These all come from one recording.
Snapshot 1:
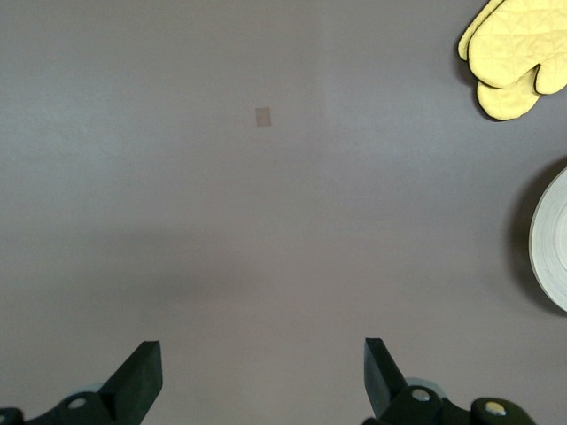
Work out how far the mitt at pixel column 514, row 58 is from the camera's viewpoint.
approx. 0.521 m
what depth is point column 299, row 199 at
approx. 0.574 m
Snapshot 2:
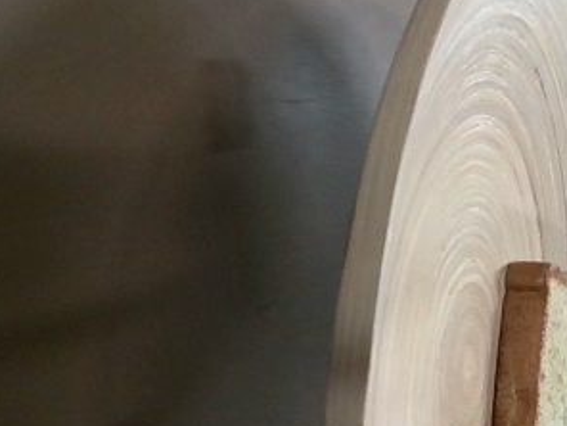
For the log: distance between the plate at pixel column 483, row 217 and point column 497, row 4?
approx. 0.074 m
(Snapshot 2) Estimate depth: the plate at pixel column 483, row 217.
approx. 0.260 m
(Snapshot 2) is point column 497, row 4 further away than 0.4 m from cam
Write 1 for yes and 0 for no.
0
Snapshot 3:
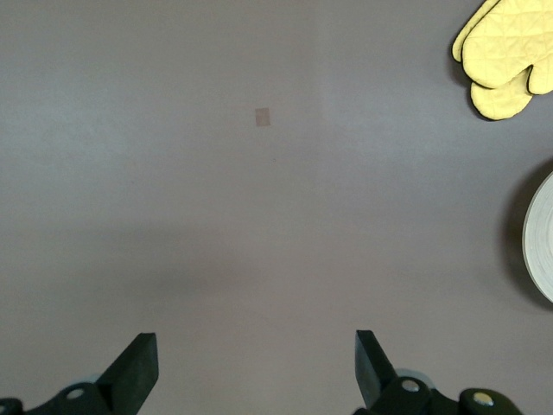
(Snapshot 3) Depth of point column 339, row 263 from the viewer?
approx. 0.591 m
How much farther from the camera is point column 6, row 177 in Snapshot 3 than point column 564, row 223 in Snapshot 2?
0.254 m
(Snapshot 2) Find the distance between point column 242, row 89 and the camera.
approx. 0.251 m
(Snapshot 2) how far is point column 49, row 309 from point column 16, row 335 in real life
approx. 0.010 m
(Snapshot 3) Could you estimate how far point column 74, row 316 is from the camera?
approx. 0.605 m
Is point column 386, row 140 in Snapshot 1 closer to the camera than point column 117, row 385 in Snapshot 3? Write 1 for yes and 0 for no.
0
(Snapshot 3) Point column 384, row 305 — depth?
approx. 0.601 m
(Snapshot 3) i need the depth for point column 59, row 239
approx. 0.588 m
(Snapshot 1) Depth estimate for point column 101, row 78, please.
approx. 0.548 m
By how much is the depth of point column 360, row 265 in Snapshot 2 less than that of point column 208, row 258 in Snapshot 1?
0.452 m
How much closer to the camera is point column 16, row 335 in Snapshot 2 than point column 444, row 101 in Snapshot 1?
0.378 m
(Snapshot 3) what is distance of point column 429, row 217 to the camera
approx. 0.582 m
